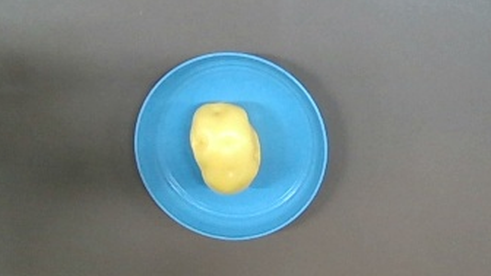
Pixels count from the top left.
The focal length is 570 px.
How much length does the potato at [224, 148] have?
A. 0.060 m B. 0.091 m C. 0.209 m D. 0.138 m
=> B. 0.091 m
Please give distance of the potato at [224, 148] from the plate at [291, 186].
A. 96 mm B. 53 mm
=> A. 96 mm
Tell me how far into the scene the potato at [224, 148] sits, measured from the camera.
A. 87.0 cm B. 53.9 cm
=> B. 53.9 cm
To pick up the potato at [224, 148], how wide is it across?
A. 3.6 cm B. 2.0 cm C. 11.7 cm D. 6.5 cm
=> D. 6.5 cm
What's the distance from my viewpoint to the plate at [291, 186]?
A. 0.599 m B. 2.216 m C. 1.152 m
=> A. 0.599 m
